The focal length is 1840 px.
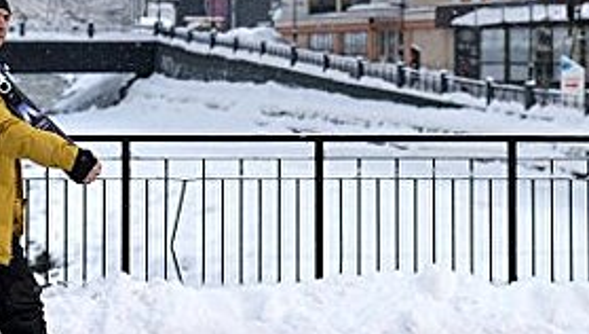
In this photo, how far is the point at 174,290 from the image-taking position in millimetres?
10617

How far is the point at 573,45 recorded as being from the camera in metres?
61.3

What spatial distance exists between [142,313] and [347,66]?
5262 centimetres

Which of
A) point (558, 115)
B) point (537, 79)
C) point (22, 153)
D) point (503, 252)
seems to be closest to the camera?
point (22, 153)

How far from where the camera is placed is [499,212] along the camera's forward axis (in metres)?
36.6

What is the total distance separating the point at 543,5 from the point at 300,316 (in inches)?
2110

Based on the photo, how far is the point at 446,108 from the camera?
53998 mm

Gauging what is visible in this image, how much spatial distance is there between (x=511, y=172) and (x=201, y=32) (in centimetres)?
6426

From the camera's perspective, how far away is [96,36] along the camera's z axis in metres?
78.1

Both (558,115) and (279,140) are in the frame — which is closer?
(279,140)

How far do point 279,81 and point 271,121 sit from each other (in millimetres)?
3351

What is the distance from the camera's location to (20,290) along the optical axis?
26.7 feet

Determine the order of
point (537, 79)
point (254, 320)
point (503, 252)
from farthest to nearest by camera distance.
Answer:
1. point (537, 79)
2. point (503, 252)
3. point (254, 320)

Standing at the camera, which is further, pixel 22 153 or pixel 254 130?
pixel 254 130

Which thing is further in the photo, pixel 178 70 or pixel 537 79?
pixel 178 70

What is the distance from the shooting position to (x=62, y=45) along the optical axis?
7445 centimetres

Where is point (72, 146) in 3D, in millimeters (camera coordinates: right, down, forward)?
(-937, -84, 7755)

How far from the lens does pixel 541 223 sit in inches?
1360

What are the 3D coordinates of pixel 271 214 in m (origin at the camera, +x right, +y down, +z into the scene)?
(-0.45, 0.91, 35.40)

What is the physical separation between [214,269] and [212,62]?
45.5m

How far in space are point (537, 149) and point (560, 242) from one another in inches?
376

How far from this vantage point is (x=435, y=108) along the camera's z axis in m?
54.5

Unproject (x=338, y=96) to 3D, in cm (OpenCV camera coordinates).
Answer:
(149, -239, 6205)
